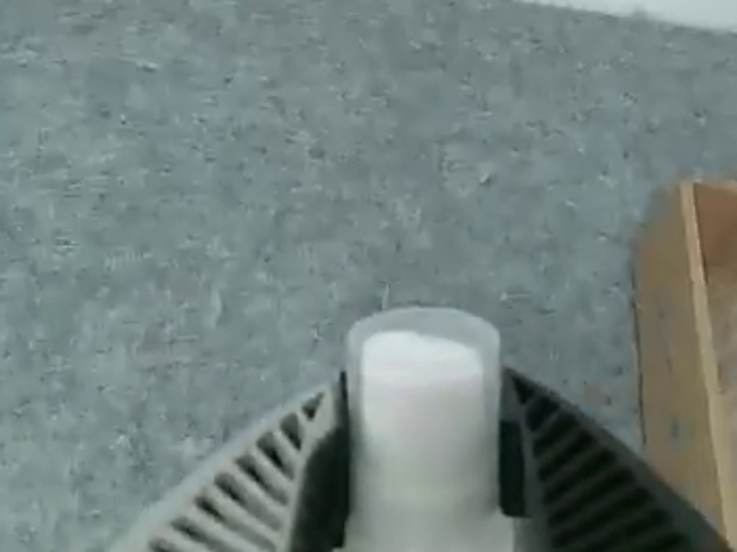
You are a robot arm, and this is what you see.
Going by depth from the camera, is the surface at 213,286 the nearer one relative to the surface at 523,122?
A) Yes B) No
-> A) Yes
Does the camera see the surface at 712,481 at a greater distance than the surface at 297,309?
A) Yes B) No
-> B) No
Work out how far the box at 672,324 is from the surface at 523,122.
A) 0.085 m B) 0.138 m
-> B) 0.138 m
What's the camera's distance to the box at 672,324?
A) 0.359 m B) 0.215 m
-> A) 0.359 m
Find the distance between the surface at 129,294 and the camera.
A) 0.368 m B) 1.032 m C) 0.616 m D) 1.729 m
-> A) 0.368 m
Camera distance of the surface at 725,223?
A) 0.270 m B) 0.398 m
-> B) 0.398 m
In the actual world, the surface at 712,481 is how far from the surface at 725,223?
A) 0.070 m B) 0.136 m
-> B) 0.136 m
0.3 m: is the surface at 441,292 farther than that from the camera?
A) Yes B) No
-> A) Yes
